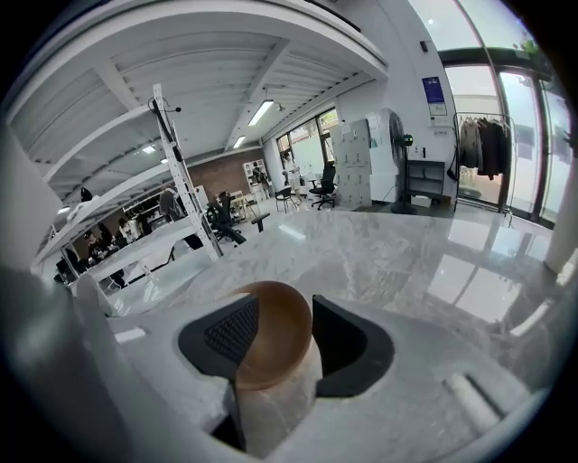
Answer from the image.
In this image, the depth of pixel <297, 222> is roughly 0.47 meters.
Measured from the camera, pixel <197, 189> is 4.83 meters away.
Comparing pixel <368, 185> and pixel <331, 255>, the more distant object is pixel <368, 185>.
From the camera's viewpoint, the farther of pixel <213, 217> and pixel <259, 168> is pixel <259, 168>.
Seen from the camera, pixel <256, 167> lies at a depth of 5.53 meters.
Measured in 3D, the distance from pixel <259, 168> to pixel <256, 167> is 0.12 meters.
